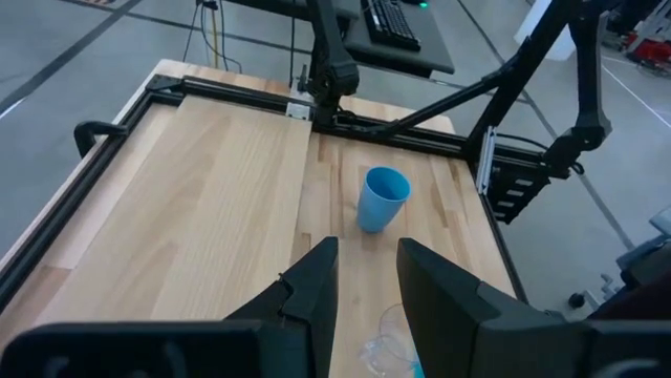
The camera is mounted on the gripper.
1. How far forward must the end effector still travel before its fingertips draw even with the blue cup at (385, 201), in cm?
40.1cm along the approach axis.
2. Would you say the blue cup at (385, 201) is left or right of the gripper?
Right for the blue cup at (385, 201).
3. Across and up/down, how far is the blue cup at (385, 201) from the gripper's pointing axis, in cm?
You'd move 6.2cm to the right and 13.9cm down.
